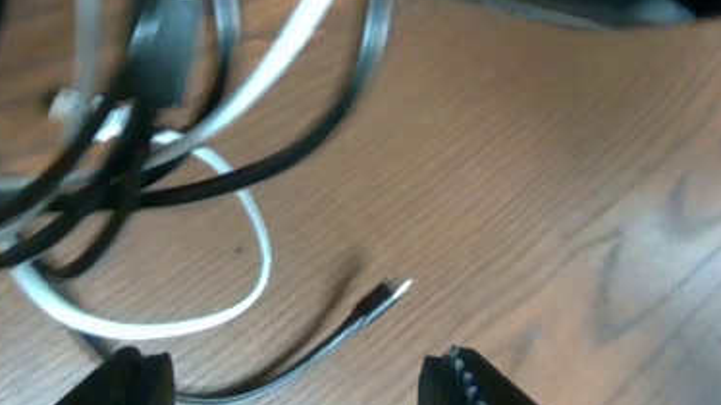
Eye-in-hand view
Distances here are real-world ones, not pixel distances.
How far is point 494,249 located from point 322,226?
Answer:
Measured in 3D, the distance from point 494,249 to point 322,226 is 0.099 metres.
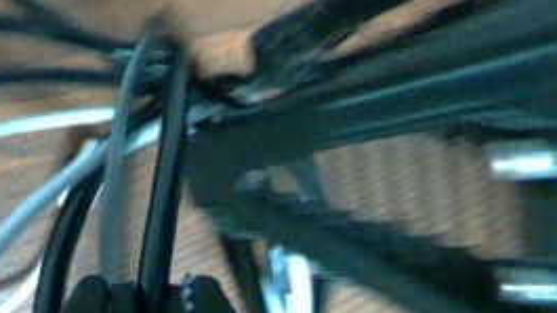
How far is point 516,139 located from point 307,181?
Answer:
Measured in 3D, the distance from point 516,139 to point 307,181 is 0.038 metres.
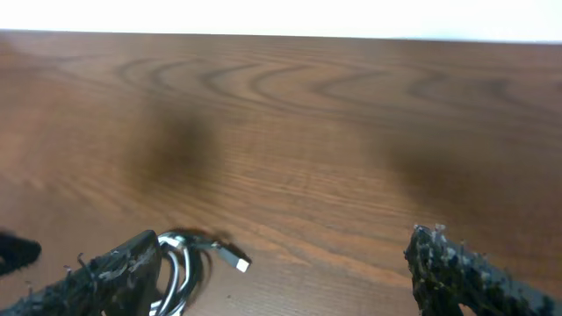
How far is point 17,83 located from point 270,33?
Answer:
Measured in 3D, the distance from point 17,83 to point 270,33 is 0.578 metres.
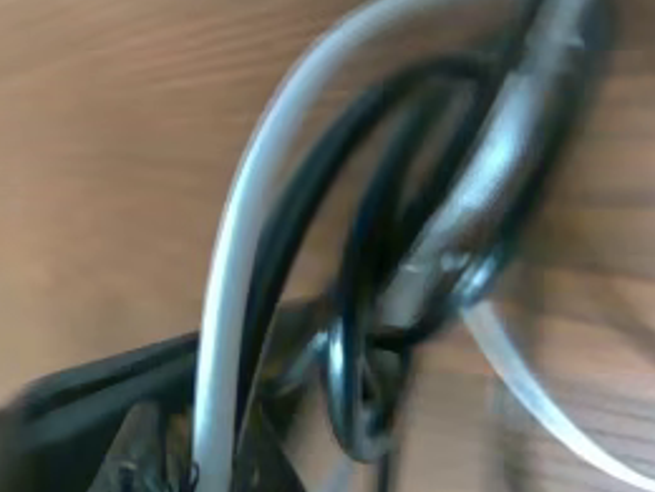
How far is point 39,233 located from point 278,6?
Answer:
Measured in 3D, the distance from point 39,233 to point 278,6 is 0.274 metres.
